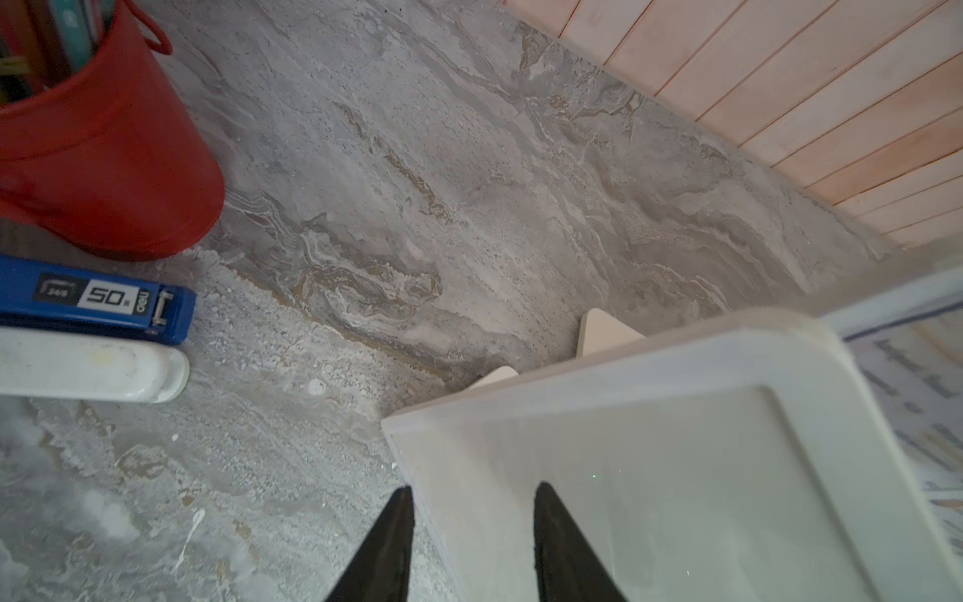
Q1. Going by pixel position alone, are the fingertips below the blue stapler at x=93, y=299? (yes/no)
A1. Yes.

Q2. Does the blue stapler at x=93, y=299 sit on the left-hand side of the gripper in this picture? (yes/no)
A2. Yes

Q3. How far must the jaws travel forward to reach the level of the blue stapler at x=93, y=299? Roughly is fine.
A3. 0.08 m or so.

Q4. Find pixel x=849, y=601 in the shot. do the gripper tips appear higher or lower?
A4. The gripper tips are higher in the shot.

